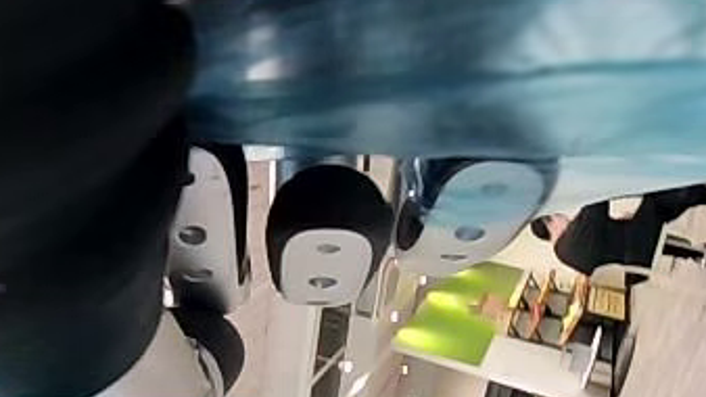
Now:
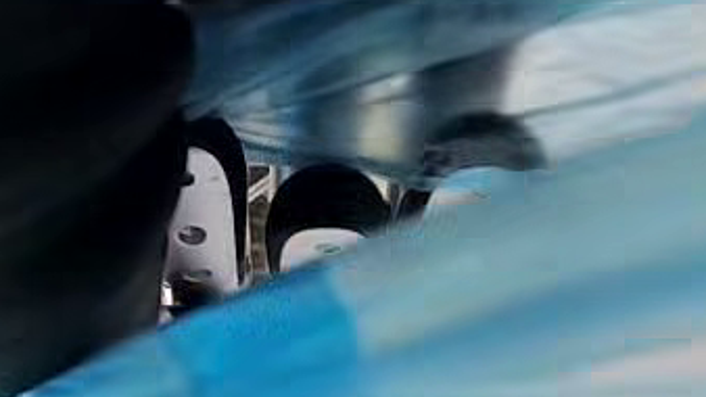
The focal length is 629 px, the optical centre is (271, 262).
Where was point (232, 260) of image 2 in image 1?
on the gripper
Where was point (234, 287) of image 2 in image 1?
on the gripper
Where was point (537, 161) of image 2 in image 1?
moved
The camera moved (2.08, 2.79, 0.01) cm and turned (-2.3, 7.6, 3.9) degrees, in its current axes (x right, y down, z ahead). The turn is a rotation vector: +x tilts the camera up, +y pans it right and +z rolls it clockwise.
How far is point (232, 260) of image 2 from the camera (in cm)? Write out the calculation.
Same point in image 1: it moves with the camera, so can't triangulate
Estimated depth ≈ 11.5 cm
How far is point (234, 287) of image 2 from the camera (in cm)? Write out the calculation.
Same point in image 1: it moves with the camera, so can't triangulate
Estimated depth ≈ 11.7 cm
